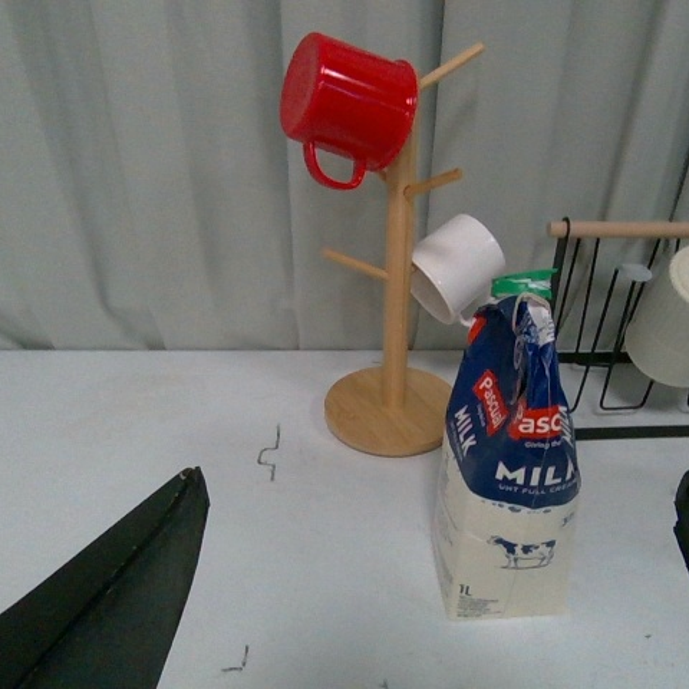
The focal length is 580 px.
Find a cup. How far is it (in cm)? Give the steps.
Position in the image: (348, 99)
Endpoints: (281, 96), (407, 137)
Span in the image = sqrt((407 - 281)**2 + (137 - 96)**2) = 133 px
Real span ~ 8.8 cm
Depth = focal length * real span / span in the image = 580 * 8.8 / 133 = 38.4 cm
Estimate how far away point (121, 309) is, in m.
0.59
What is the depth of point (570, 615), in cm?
36.4
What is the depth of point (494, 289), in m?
0.29
